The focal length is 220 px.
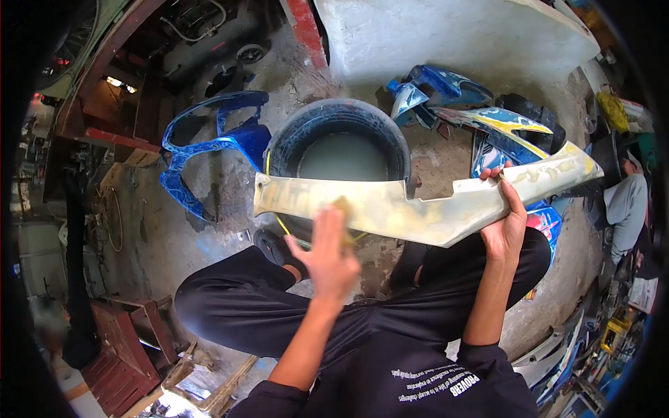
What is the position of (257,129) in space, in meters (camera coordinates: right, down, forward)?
(-0.229, -0.244, 0.545)

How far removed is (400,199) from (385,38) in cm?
39.1

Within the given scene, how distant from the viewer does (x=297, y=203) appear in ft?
1.373

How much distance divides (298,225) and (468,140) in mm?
645

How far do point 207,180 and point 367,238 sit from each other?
2.348 feet

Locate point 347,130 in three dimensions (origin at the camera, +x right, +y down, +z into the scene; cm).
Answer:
(2.6, -24.9, 59.3)

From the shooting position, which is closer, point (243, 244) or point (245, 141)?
point (245, 141)

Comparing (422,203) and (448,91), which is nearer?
(422,203)

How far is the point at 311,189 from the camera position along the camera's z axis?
405 millimetres

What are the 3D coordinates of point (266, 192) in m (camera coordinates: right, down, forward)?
(-0.162, -0.053, 0.461)

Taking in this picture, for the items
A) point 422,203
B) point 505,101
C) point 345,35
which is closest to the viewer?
point 422,203

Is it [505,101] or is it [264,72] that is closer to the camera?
[505,101]

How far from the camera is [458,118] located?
56.7 centimetres

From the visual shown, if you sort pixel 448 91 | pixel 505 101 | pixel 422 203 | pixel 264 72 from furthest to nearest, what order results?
pixel 264 72 → pixel 505 101 → pixel 448 91 → pixel 422 203

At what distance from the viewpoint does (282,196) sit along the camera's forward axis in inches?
17.17

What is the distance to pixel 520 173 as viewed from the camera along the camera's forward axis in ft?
0.750

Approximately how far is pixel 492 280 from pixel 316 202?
0.334 metres

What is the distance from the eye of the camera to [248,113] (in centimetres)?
76.8

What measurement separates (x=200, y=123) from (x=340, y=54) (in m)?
0.711

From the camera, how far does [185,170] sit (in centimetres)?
80.3

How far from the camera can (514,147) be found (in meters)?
0.501

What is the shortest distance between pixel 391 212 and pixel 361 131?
0.352 metres

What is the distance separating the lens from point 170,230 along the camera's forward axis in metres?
0.827
